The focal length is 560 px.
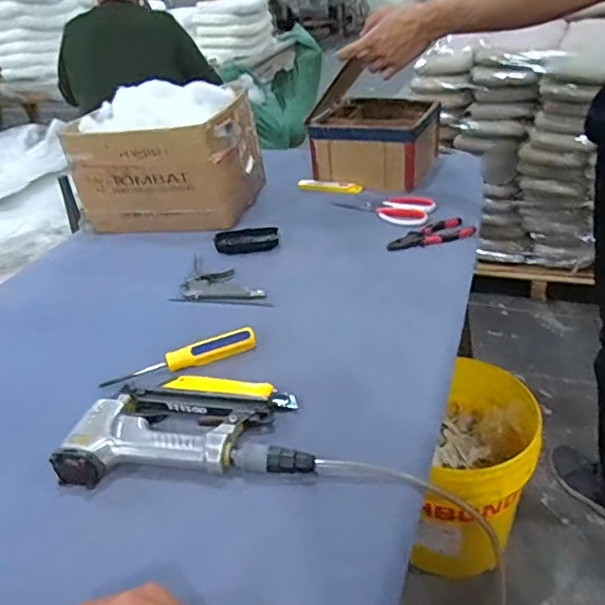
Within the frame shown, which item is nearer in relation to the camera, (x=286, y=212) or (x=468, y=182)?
(x=286, y=212)

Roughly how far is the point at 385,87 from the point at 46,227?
142.1 centimetres

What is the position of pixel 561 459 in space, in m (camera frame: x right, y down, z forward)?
(0.638, 0.385, 1.379)

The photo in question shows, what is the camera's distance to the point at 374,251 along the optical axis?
0.879 meters

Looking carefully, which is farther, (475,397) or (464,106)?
(464,106)

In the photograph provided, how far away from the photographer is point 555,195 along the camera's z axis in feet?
5.959

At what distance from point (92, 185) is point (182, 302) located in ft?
1.147

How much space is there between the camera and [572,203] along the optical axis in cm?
175.9

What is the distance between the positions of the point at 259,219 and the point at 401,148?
29.8cm

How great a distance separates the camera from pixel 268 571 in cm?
47.1

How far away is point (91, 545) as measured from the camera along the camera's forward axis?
0.519 meters

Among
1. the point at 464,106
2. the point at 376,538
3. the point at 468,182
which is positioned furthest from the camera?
the point at 464,106

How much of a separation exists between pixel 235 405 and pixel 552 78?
59.22 inches

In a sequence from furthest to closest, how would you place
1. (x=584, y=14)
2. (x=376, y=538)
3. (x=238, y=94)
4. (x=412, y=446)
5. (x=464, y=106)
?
(x=464, y=106)
(x=584, y=14)
(x=238, y=94)
(x=412, y=446)
(x=376, y=538)

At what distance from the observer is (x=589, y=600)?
1.128m

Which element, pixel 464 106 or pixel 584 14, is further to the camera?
pixel 464 106

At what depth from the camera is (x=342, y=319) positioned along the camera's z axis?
74.3 centimetres

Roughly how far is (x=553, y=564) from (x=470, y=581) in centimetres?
23.4

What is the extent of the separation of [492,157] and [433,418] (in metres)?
1.503

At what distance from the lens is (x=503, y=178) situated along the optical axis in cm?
191.8

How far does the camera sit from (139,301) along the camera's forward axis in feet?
2.840

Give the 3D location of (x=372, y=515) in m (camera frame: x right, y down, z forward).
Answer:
(0.063, 0.193, 0.507)

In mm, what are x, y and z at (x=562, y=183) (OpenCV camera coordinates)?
(819, -375, 1764)
